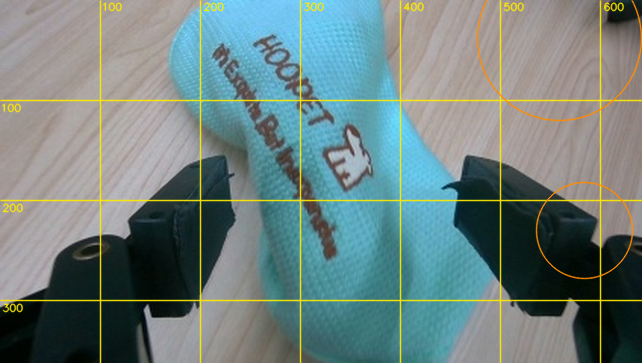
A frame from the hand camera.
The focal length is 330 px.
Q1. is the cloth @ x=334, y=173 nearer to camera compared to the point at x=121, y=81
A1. yes

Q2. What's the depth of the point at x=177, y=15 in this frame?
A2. roughly 193 millimeters

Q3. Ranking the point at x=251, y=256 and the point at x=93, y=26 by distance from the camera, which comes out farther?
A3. the point at x=93, y=26

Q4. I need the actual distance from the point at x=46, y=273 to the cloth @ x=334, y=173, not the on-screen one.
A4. roughly 133 millimeters

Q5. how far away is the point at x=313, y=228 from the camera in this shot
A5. roughly 99 millimeters

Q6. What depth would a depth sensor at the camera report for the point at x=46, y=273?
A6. roughly 138 millimeters

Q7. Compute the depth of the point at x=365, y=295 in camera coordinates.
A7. roughly 99 millimeters

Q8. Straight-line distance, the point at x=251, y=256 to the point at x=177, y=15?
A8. roughly 149 millimeters

